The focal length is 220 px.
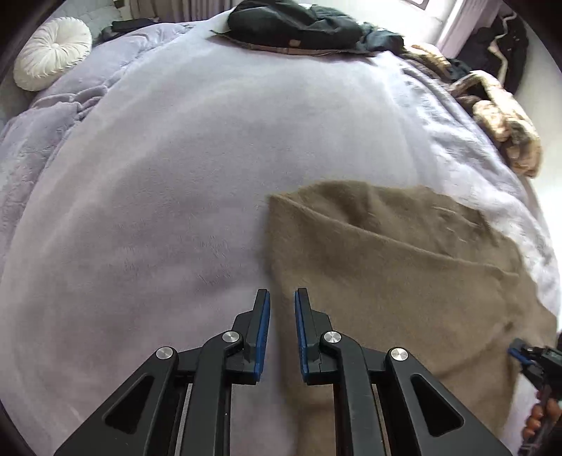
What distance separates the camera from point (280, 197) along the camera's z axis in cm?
17.7

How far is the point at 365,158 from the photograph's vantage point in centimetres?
22.9

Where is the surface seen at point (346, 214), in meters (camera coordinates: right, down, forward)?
(0.057, -0.021, 0.184)

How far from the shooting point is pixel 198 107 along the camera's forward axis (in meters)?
0.216

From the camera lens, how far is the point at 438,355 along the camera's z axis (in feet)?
0.499

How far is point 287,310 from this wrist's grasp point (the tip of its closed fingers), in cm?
2.5

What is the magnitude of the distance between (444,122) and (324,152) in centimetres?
37.0

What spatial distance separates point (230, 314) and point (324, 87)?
33.0cm

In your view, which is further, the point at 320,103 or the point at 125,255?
the point at 320,103

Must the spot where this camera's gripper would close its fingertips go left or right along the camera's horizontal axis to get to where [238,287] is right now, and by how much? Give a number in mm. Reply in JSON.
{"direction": "left", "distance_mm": 32}

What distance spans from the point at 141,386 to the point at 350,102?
36.8 cm

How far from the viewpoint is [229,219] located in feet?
0.561

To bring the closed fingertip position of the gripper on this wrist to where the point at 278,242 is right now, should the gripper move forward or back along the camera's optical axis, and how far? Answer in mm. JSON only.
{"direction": "forward", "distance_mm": 36}

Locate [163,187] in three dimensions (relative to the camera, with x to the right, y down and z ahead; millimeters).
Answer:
(-106, -45, 169)

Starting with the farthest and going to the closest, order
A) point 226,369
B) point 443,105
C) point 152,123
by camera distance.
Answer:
point 443,105, point 152,123, point 226,369

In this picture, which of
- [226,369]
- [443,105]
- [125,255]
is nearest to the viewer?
[226,369]

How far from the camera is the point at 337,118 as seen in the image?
9.59 inches

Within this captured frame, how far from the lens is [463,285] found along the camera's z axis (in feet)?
0.620

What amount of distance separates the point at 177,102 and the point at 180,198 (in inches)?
6.31

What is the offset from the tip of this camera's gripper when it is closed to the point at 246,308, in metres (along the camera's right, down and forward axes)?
(-0.026, 0.016, 0.021)

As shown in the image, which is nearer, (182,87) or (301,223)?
(301,223)

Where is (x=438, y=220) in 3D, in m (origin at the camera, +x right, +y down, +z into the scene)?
(0.194, -0.022, 0.216)

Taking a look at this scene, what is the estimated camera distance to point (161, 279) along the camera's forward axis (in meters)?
0.145

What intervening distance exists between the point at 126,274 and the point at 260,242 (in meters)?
0.114

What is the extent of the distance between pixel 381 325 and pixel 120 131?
358 mm

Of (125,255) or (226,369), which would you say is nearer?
(226,369)

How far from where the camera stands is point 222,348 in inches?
2.75
